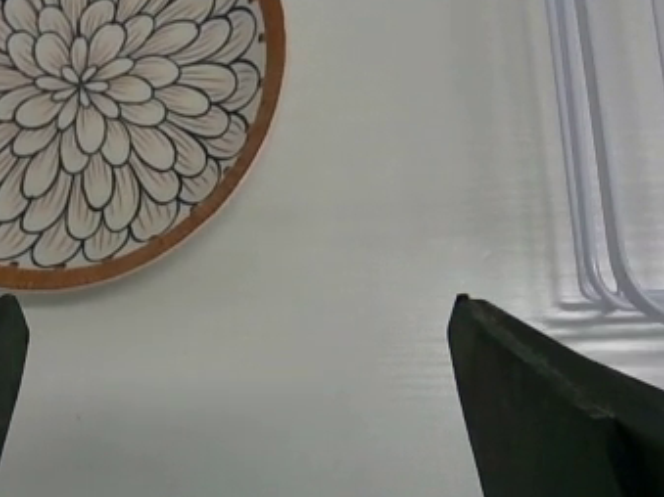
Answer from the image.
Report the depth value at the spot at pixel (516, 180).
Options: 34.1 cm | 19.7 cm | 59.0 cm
34.1 cm
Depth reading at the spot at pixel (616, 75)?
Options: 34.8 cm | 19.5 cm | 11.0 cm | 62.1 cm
34.8 cm
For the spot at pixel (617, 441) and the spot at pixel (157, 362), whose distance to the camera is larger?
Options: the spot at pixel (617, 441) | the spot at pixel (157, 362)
the spot at pixel (157, 362)
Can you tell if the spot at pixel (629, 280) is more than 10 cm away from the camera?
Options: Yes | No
Yes
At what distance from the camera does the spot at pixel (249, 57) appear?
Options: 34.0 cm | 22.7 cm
34.0 cm
